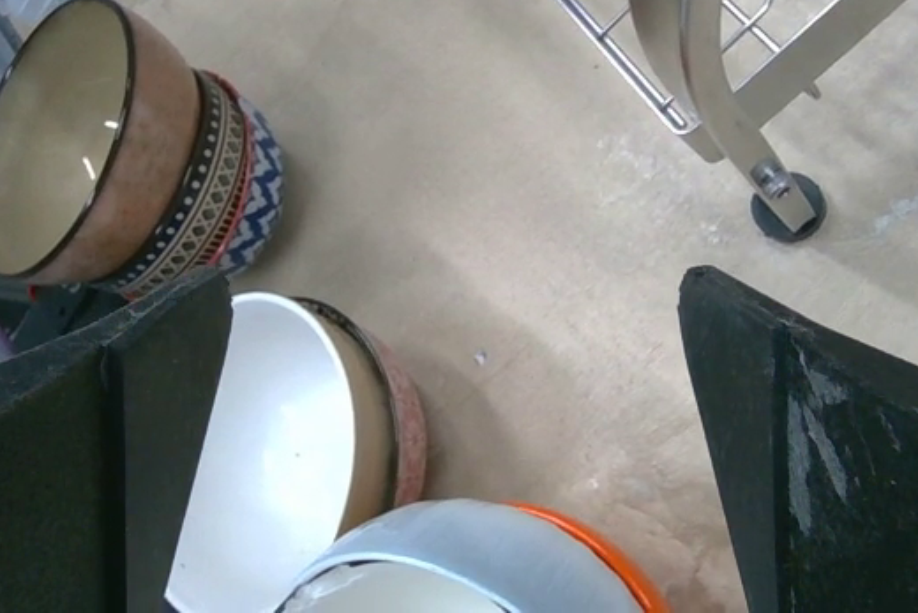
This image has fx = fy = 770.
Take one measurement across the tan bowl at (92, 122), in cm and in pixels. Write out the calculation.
Actual size: about 11.6 cm
Edges: (30, 281), (136, 16)
Size in the image = sqrt((136 - 30)^2 + (281 - 16)^2) = 285 px
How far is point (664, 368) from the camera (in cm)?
27.5
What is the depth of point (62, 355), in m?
0.097
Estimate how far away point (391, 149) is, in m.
0.373
